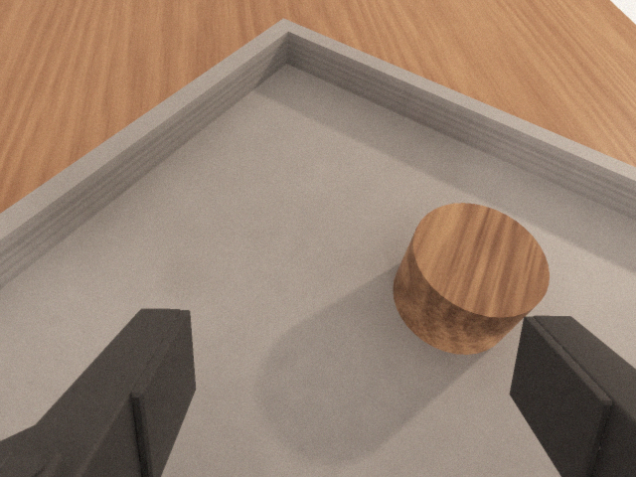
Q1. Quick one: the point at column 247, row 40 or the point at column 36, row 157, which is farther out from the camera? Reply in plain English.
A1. Between the point at column 247, row 40 and the point at column 36, row 157, the one that lies farther from the camera is the point at column 247, row 40.

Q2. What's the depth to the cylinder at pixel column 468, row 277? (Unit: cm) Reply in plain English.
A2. The cylinder at pixel column 468, row 277 lies at roughly 11.8 centimetres from the camera.

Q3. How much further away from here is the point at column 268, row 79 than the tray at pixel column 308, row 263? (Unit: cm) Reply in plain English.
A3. The depth offset of the point at column 268, row 79 relative to the tray at pixel column 308, row 263 is 5.6 centimetres.

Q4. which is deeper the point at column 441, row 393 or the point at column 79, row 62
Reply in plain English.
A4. Of the point at column 441, row 393 and the point at column 79, row 62, the more distant from the viewpoint is the point at column 79, row 62.

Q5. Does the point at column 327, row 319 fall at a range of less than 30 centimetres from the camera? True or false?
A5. True

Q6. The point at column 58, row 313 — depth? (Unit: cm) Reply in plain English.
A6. Seen from the camera, the point at column 58, row 313 lies at a depth of 12.7 centimetres.

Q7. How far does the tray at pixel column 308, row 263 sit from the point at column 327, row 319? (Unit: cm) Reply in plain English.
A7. As the crow flies, the point at column 327, row 319 to the tray at pixel column 308, row 263 is 2.0 centimetres.

